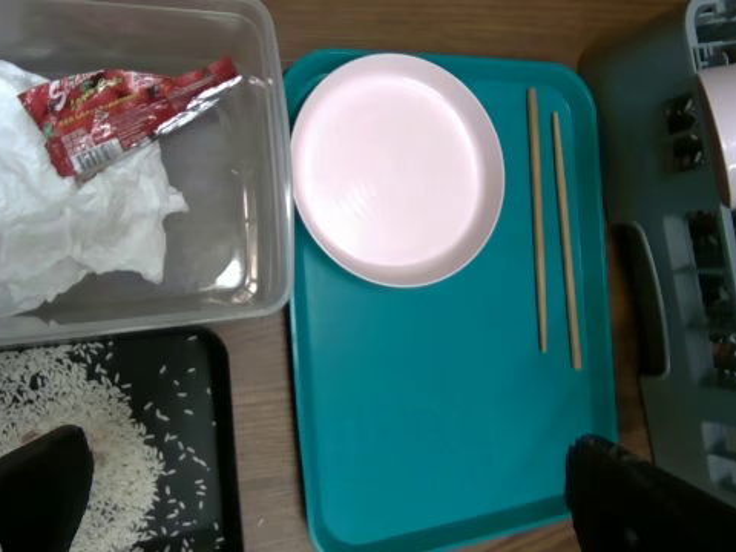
The plate at (x=397, y=169) is at a depth of 42.2 centimetres.
The range from the camera to the point at (x=465, y=276) is 44.8 centimetres.
The camera depth at the chopsticks at (x=537, y=215) is 47.3 centimetres.
